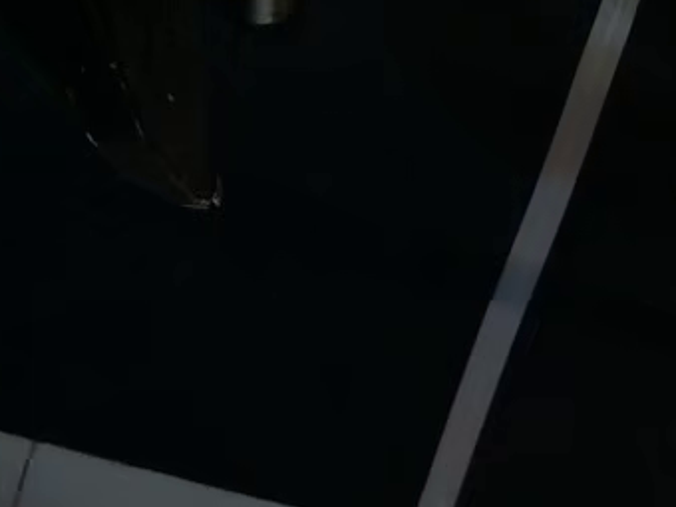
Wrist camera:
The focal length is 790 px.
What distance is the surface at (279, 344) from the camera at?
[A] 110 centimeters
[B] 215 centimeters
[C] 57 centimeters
C
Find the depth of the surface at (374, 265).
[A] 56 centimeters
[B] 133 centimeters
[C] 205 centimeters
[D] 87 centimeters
A
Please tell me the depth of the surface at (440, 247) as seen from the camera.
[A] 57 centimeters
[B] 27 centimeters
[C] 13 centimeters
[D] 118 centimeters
A
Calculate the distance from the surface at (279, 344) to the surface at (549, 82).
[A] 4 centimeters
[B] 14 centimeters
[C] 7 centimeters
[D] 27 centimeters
D
